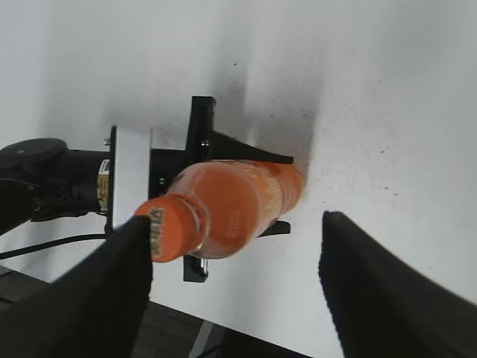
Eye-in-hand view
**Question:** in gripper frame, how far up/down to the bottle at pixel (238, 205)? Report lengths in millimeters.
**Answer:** down by 32

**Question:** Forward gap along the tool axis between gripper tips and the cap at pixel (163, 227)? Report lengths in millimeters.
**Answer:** 40

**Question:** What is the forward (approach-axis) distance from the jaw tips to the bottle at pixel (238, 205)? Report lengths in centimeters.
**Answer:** 7.8

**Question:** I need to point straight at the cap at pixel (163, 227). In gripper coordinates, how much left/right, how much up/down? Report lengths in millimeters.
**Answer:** left by 32, down by 20

